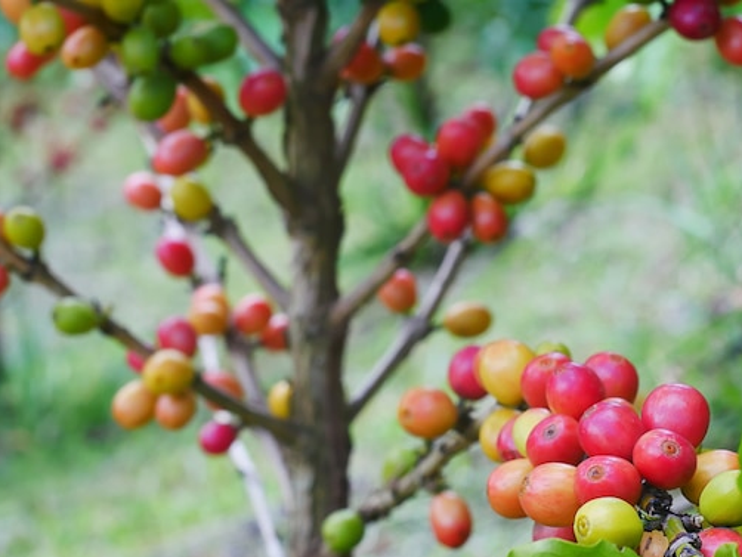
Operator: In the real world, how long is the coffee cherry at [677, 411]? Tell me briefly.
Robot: Somewhere around 1.4 cm.
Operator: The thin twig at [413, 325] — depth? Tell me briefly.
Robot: It's about 50.5 cm away.
